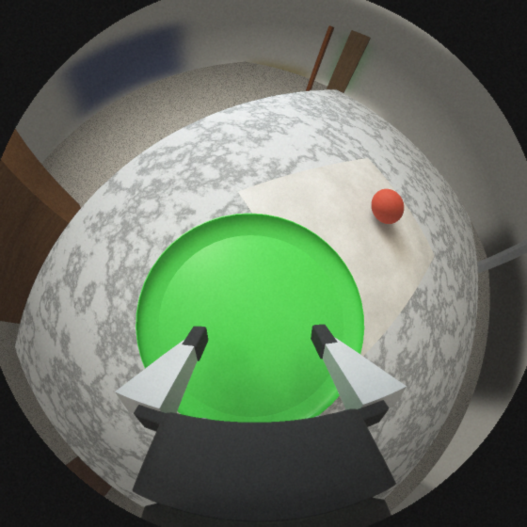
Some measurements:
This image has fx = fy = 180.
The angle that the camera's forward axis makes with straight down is 19 deg.
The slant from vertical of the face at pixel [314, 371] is 90 deg.
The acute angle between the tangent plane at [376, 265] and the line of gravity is 90 deg.
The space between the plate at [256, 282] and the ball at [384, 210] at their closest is 11 cm.
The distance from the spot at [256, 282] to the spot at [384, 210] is 21 cm.
